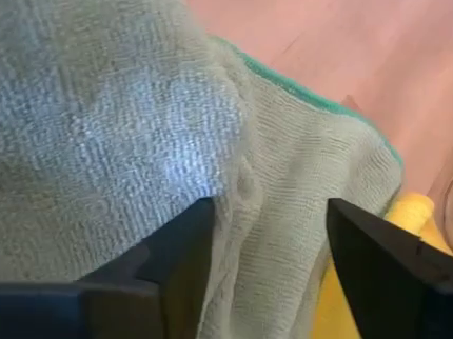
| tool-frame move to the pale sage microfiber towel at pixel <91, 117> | left: 0.056 m, then up: 0.030 m, then forward: 0.006 m |
